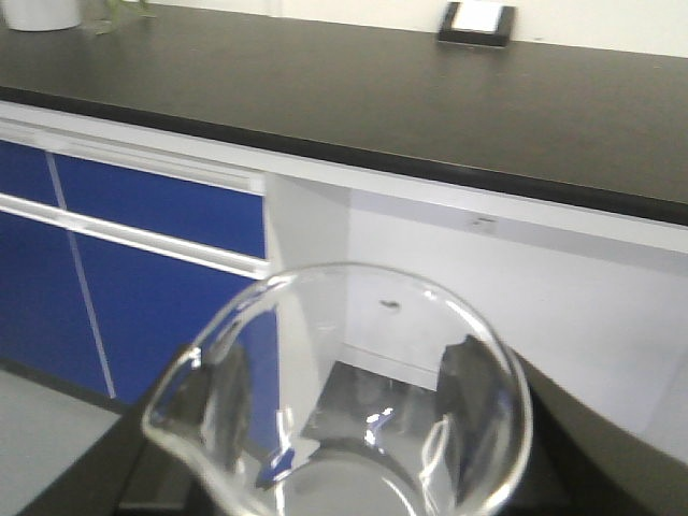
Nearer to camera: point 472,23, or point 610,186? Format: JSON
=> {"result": "point 610,186"}
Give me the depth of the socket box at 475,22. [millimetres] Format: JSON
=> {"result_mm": 1127}
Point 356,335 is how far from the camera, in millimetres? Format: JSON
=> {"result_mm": 124}
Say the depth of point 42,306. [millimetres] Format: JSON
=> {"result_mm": 1084}
